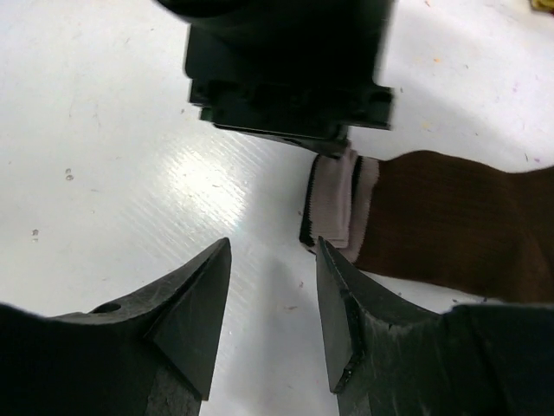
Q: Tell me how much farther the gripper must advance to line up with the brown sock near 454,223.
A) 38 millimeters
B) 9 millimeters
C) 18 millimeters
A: A) 38 millimeters
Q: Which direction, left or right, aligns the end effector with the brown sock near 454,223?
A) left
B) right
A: B) right
